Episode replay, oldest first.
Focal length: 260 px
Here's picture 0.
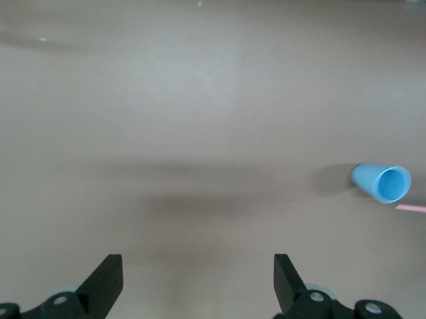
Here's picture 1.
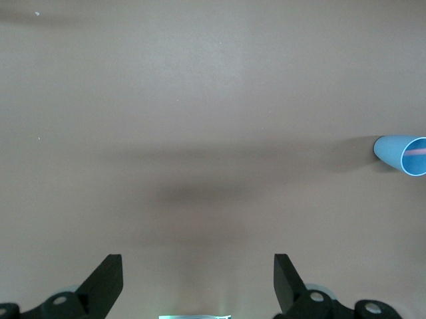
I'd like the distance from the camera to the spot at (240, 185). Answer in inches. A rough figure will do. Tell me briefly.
The spot at (240, 185) lies at roughly 24 in from the camera.

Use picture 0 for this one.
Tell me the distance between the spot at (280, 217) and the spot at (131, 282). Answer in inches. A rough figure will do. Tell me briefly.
The straight-line distance between the spot at (280, 217) and the spot at (131, 282) is 15 in.

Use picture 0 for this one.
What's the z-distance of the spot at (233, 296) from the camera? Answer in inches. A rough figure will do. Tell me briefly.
Looking through the camera, the spot at (233, 296) is about 25 in away.

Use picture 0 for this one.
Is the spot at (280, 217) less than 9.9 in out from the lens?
no

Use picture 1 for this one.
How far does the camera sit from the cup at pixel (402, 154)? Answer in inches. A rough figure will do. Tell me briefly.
The cup at pixel (402, 154) is at a depth of 19 in.

